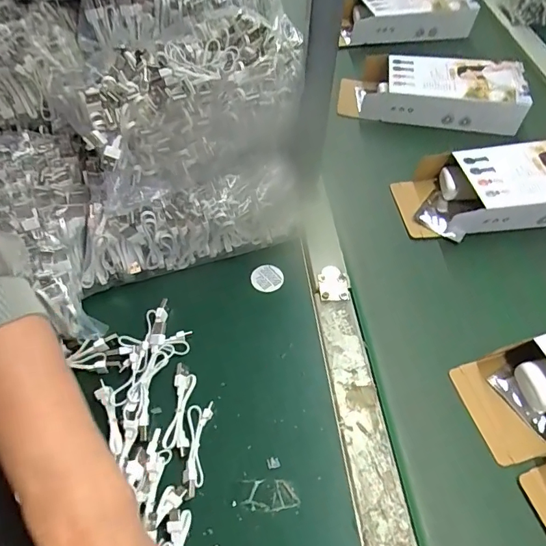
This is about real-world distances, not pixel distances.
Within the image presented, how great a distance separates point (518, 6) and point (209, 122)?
2.283 ft

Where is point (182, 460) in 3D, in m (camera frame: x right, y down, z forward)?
(-0.075, 0.155, 0.370)

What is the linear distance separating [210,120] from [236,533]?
348 millimetres

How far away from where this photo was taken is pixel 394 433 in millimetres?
396

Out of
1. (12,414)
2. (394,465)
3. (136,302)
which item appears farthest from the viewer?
(136,302)

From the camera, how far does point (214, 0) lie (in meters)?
0.486

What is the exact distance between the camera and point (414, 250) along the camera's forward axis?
1.751ft

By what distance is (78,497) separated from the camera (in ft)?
0.786

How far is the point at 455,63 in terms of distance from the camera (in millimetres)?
650

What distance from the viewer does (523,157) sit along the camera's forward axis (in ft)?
1.744

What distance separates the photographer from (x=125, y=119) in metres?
0.411

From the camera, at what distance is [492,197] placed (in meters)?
0.496

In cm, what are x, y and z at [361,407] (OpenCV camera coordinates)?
(8.1, 12.3, 40.9)

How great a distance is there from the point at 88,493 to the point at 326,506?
0.636 ft

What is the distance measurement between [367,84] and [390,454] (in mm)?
542

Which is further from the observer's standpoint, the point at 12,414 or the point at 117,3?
the point at 117,3

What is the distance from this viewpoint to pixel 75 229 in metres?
0.442

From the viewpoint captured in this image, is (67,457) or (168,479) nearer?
(67,457)

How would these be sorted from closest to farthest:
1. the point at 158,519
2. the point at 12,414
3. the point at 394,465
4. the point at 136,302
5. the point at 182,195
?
the point at 12,414
the point at 158,519
the point at 394,465
the point at 182,195
the point at 136,302

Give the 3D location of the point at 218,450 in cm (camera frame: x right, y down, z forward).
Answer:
(-4.6, 15.0, 37.9)

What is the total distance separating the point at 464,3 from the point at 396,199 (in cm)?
43.4

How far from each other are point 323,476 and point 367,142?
0.495m

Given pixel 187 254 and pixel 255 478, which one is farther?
pixel 187 254
